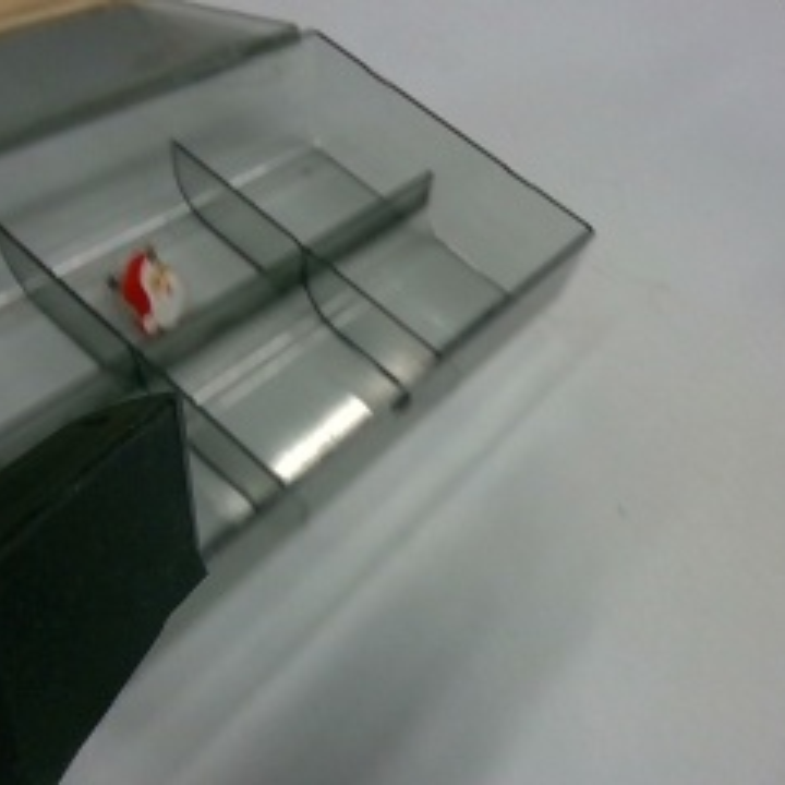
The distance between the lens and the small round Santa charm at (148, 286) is 19.7 centimeters.
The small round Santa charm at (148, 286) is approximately 1.7 centimeters in width.
